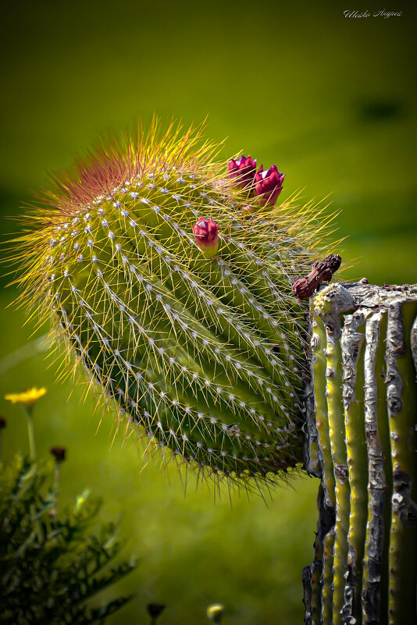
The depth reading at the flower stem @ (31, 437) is 77.5 cm.
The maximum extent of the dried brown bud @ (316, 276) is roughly 4.6 cm.
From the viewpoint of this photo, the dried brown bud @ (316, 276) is 66.6 cm away.
